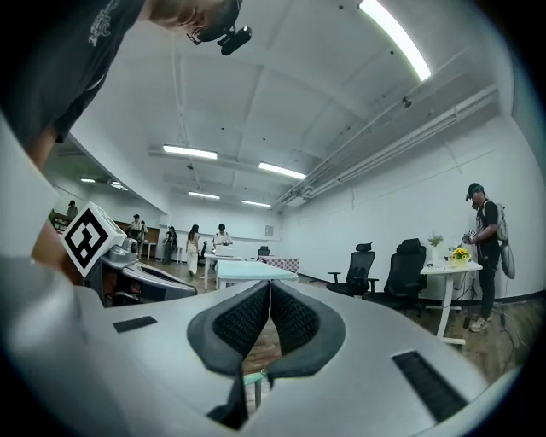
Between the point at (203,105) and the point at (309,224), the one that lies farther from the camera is the point at (309,224).
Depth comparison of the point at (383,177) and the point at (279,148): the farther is the point at (279,148).
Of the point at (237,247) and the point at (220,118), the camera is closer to the point at (220,118).
